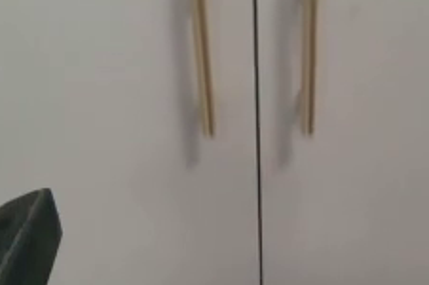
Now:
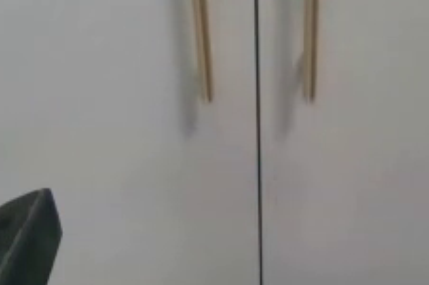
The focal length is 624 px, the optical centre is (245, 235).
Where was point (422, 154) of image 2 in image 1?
[417, 181]
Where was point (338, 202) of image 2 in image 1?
[336, 226]
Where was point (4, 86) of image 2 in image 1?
[12, 118]
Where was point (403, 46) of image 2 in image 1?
[398, 80]
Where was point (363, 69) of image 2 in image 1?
[359, 101]
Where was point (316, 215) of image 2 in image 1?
[314, 239]
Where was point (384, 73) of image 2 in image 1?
[380, 105]
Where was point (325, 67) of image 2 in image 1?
[323, 100]
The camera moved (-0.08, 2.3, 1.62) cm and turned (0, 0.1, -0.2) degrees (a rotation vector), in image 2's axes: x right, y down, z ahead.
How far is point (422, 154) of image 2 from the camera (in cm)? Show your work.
Same point in image 1: (417, 181)
Lens distortion: small
With the camera's turn undone = (417, 181) rotated by (0, -0.1, 0.2) degrees = (416, 182)
Shift in y = 182 - 154 = 28 px
Pixels from centre = 182 - 235 = -53 px
Depth = (focal length * move down - pixels from centre * move ahead) / shift = (624 * 2.3 - (-53) * 1.62) / 28 = (1435.2 - (-85.86)) / 28 = 1521.06 / 28 = 54.3 cm
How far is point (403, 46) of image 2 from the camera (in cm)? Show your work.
Same point in image 1: (398, 80)
Lens distortion: small
With the camera's turn undone = (398, 80) rotated by (0, -0.1, 0.2) degrees = (397, 81)
Shift in y = 81 - 46 = 35 px
Pixels from centre = 81 - 235 = -154 px
Depth = (focal length * move down - pixels from centre * move ahead) / shift = (624 * 2.3 - (-154) * 1.62) / 35 = (1435.2 - (-249.48)) / 35 = 1684.68 / 35 = 48.1 cm
